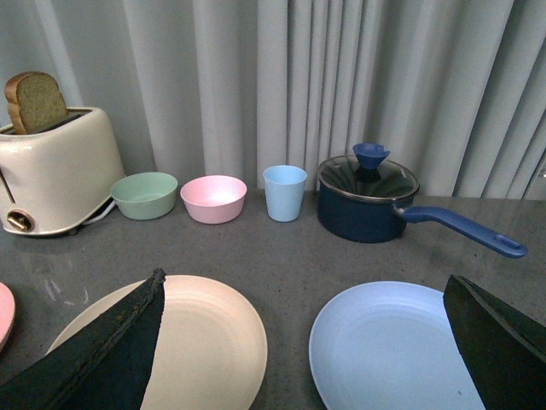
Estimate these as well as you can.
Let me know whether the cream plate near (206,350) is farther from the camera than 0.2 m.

Yep

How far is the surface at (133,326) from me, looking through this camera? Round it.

About 0.08 m.

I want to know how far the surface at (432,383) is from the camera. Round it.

Estimated at 0.34 m.

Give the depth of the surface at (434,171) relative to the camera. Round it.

I'd estimate 0.68 m.

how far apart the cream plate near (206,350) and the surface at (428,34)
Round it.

That's roughly 0.57 m.

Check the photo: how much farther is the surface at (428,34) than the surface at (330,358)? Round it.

My estimate is 0.18 m.

